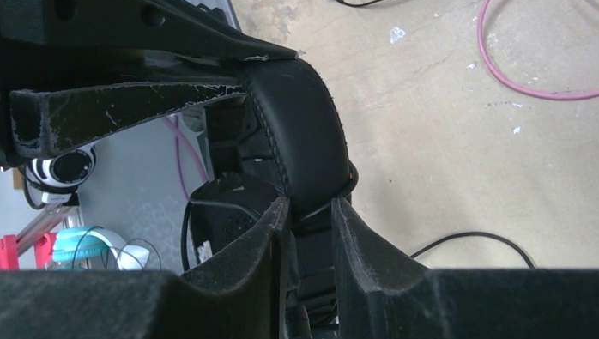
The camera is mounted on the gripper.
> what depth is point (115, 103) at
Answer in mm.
Approx. 135 millimeters
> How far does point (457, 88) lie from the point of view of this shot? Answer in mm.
Approx. 341 millimeters
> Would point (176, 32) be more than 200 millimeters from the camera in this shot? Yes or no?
No
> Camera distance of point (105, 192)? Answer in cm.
Approx. 70.6 centimeters
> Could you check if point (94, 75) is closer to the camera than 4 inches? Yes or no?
No
